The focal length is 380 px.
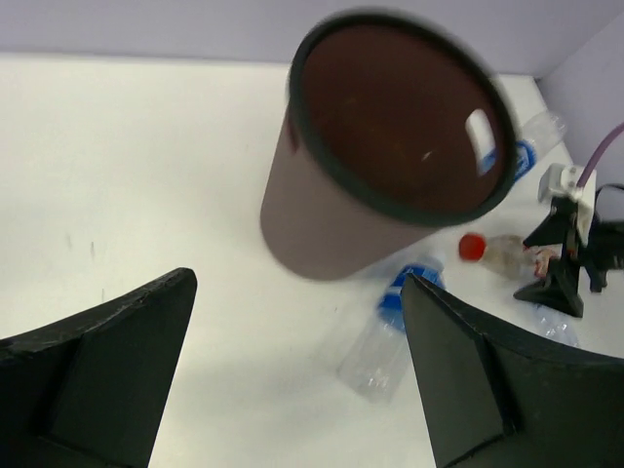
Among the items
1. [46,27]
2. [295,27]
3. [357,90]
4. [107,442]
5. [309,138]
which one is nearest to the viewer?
[107,442]

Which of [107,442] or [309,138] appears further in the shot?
[309,138]

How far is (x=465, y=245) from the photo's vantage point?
551mm

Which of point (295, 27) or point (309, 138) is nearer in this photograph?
point (309, 138)

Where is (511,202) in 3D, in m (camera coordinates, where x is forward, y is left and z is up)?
(0.628, -0.329, 0.058)

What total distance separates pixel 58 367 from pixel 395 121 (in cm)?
37.2

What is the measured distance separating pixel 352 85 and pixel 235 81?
0.822 ft

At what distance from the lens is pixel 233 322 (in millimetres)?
434

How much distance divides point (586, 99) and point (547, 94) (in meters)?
0.082

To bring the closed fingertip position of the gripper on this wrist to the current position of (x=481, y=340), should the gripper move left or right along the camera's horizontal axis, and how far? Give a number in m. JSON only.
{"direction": "right", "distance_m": 0.042}

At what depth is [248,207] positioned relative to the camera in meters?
0.488

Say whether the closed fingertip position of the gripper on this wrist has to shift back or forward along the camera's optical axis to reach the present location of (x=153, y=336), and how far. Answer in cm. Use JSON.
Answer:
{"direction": "back", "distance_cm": 3.7}

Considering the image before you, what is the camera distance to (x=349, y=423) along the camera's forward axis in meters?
0.433

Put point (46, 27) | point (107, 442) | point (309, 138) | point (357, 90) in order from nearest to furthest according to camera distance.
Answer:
point (107, 442) → point (309, 138) → point (357, 90) → point (46, 27)

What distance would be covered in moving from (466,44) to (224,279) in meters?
0.550

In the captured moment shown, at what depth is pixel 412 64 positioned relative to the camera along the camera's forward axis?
35.6cm

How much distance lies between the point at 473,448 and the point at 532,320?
55.8cm

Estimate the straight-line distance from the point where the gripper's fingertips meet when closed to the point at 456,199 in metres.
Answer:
0.232

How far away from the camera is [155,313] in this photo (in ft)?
0.374

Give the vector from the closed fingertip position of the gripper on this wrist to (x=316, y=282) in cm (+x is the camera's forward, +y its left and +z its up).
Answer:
(33.1, -1.1, -3.9)

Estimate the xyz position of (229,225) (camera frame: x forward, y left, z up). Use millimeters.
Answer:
(472, 102, 15)

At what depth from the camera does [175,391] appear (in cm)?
39.4

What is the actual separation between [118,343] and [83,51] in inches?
21.22

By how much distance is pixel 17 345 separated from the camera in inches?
2.84

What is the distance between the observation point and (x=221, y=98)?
533mm

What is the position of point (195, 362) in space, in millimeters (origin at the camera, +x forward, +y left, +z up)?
(409, 125, -133)
